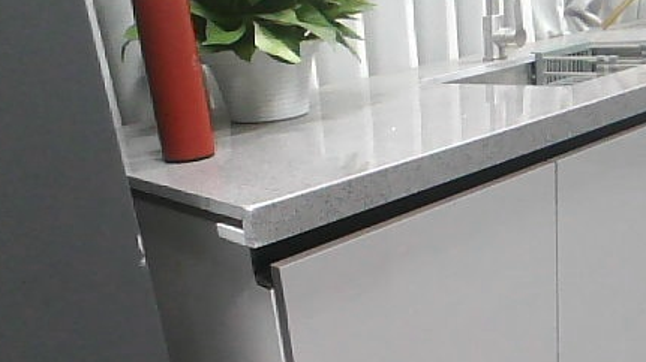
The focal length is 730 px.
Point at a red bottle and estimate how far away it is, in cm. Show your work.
Pixel: (171, 62)
Edge pixels: (145, 66), (198, 55)
Size in pixels = √((198 - 145)² + (66 - 55)²) = 54 px
Real size ≈ 6.7 cm
Distance = focal length × real size / size in pixels = 730 × 6.7 / 54 = 90.6 cm
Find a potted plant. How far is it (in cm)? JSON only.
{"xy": [255, 2], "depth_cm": 110.7}
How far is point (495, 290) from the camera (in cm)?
98.1
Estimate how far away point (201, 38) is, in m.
1.127
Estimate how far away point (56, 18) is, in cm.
50.3
